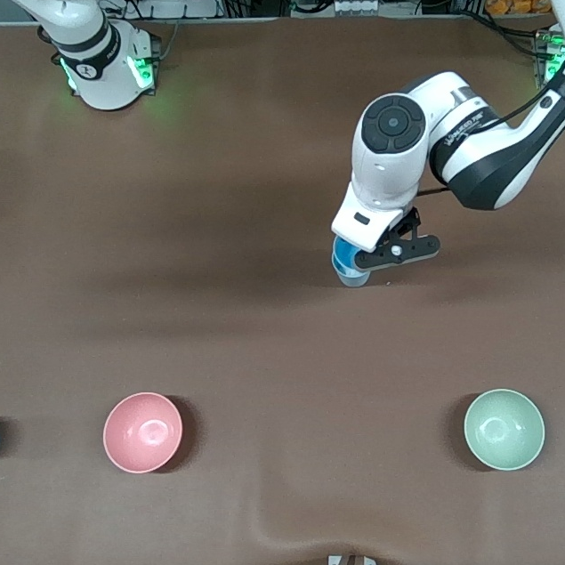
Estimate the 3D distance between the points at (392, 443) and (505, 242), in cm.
44.8
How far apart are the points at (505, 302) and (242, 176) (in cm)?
58.9
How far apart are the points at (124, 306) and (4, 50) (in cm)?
71.0
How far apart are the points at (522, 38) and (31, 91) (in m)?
1.10
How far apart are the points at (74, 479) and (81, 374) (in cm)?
18.5
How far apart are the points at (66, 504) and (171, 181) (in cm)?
63.8
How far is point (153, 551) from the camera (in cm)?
97.4
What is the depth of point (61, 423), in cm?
105.1
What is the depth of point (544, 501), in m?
0.98
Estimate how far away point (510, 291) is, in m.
1.11
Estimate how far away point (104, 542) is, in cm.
97.8
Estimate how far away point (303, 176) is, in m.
1.21
